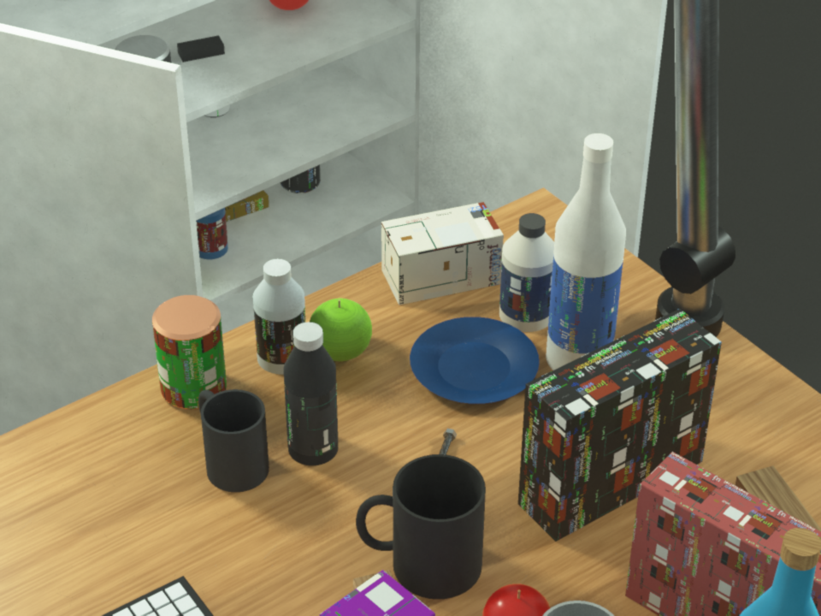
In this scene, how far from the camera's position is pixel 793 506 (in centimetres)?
174.1

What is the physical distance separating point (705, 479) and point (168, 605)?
20.92 inches

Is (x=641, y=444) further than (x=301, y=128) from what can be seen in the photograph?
No

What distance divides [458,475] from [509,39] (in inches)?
44.27

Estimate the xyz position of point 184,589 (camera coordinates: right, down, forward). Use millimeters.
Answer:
(-222, 277, 1685)

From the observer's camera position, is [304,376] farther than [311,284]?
No

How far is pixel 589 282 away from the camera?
1.851m

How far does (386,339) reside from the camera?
199.5 centimetres

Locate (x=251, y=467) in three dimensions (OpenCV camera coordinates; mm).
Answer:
(-167, 167, 1791)

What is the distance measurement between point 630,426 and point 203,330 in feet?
1.537

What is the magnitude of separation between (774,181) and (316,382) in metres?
1.843

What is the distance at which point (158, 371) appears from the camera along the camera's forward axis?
6.218 ft

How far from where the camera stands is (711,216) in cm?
189.8

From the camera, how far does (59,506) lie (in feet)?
5.877

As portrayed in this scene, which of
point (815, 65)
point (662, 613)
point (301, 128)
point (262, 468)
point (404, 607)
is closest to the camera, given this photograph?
point (404, 607)

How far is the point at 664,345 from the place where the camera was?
1.728 meters

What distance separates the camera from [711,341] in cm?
173.2
